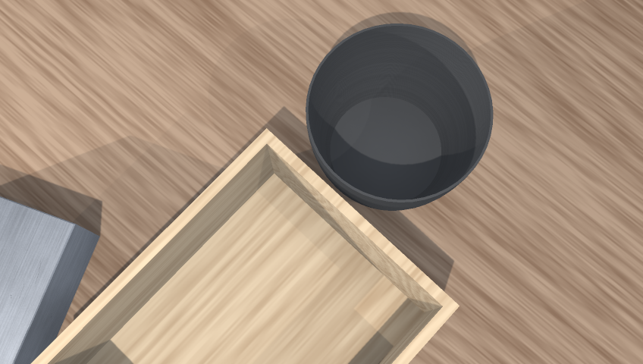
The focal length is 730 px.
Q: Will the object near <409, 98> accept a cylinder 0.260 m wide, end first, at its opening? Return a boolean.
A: false
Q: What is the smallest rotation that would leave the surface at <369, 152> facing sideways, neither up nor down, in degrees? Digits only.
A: 90
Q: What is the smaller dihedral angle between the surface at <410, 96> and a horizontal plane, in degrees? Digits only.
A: 73
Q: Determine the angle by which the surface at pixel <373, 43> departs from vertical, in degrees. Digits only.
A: 4
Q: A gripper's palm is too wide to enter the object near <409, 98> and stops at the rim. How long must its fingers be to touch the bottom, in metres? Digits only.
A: 0.099
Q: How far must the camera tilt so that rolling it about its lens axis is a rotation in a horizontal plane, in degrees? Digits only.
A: 13
